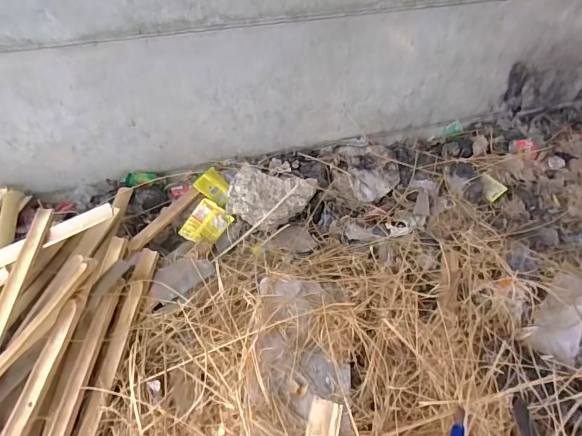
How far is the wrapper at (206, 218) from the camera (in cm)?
113.9
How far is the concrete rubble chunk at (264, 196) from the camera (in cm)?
114.8
